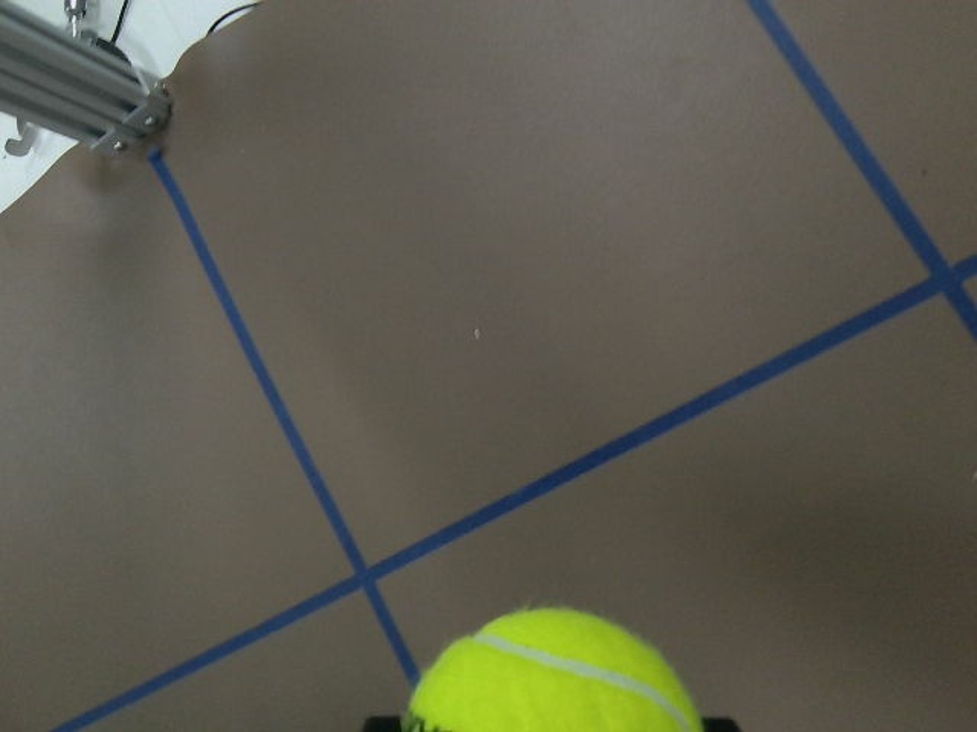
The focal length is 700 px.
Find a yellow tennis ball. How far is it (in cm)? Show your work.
Location: (551, 670)
Opposite edges: (428, 670), (672, 670)
Size in the image = 672 - 428 = 244 px
Real size ≈ 5.1 cm
Depth = focal length * real size / size in the image = 700 * 5.1 / 244 = 14.6 cm
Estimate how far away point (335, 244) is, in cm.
48.6
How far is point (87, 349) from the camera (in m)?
0.55
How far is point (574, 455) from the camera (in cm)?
43.4
